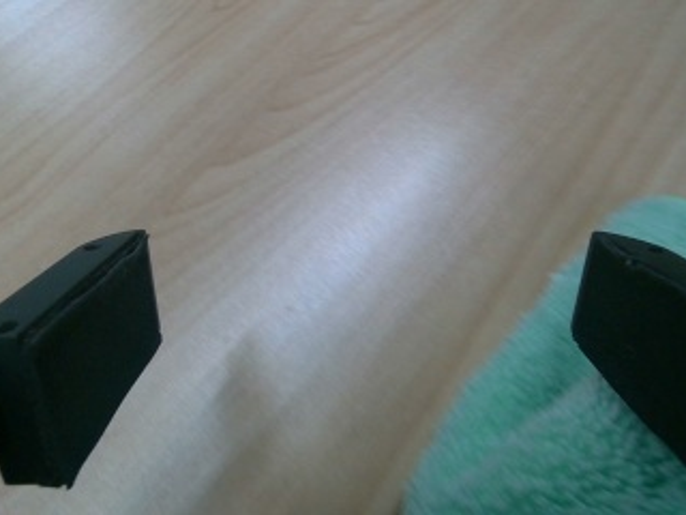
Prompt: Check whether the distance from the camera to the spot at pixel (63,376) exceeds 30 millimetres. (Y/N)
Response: Y

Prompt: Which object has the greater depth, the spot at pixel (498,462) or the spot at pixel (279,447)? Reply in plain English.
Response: The spot at pixel (279,447) is further.

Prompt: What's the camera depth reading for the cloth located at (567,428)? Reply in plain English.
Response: Depth: 90 millimetres.

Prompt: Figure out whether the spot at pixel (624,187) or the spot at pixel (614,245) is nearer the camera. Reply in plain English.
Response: I'd say the spot at pixel (614,245).

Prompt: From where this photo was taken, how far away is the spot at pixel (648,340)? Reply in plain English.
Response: Maybe 76 millimetres.

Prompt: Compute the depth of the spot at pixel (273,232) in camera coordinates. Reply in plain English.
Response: Roughly 153 millimetres.

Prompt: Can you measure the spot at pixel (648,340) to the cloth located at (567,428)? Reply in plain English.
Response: Just about 25 millimetres.

